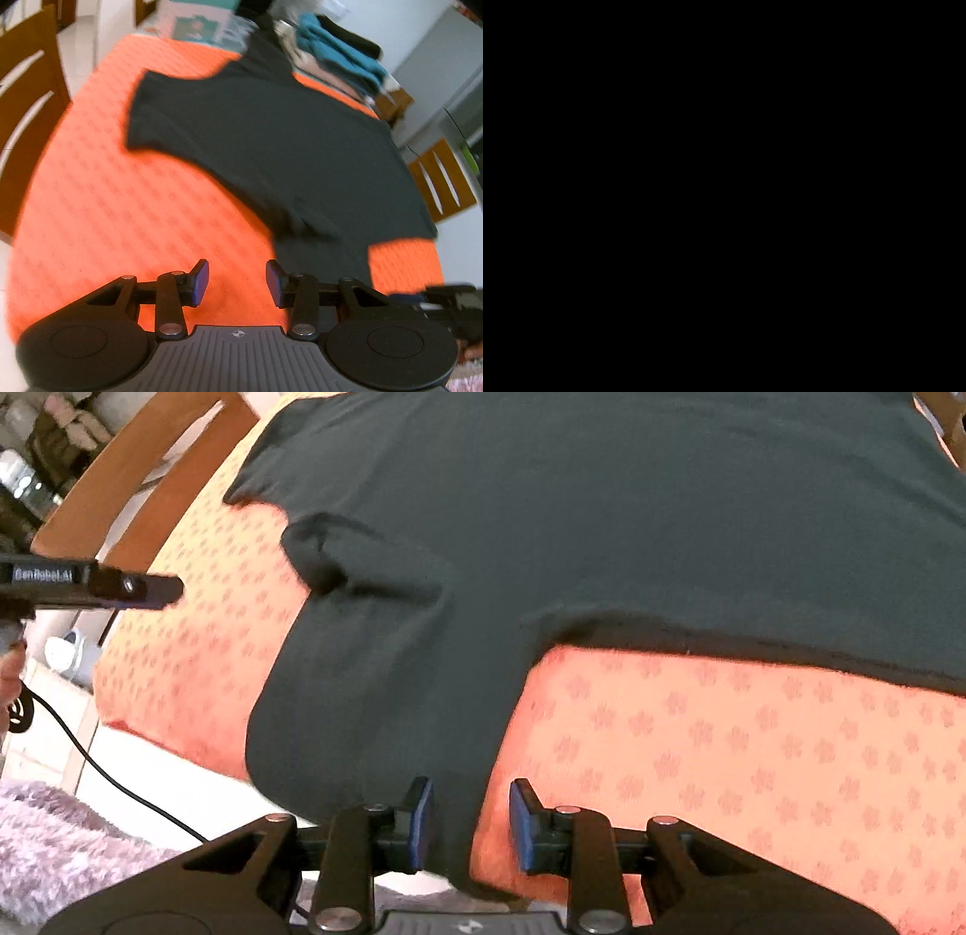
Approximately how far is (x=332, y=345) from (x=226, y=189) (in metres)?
0.225

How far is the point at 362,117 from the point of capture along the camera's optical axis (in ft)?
1.729

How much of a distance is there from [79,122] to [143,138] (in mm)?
105

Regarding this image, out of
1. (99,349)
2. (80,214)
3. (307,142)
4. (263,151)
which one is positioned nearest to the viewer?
(99,349)

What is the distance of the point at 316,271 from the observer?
0.249 m

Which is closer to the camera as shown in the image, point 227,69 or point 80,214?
point 80,214

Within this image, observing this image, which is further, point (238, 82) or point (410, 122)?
point (410, 122)

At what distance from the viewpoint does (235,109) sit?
33.5cm

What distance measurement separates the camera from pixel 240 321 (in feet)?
0.653

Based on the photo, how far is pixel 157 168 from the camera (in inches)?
9.56

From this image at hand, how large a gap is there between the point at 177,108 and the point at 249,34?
0.547 metres

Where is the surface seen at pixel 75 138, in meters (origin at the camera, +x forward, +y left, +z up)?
(0.217, 0.201, 0.087)

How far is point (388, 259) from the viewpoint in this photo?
0.319 m

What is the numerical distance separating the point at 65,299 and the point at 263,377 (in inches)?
7.77

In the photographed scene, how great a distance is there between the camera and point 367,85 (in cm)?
55.3

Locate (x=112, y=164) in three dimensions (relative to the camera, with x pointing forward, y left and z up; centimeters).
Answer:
(22.4, 14.2, 5.1)

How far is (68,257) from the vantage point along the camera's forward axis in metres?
0.165

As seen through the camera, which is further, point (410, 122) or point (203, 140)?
point (410, 122)

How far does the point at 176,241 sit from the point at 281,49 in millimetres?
698

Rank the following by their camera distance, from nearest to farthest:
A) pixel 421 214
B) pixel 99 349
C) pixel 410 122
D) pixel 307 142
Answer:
1. pixel 99 349
2. pixel 307 142
3. pixel 421 214
4. pixel 410 122

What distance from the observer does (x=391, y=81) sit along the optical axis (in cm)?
92.1

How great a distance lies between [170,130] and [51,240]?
0.626 ft

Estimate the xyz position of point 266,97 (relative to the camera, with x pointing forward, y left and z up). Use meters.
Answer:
(0.385, -0.052, 0.208)
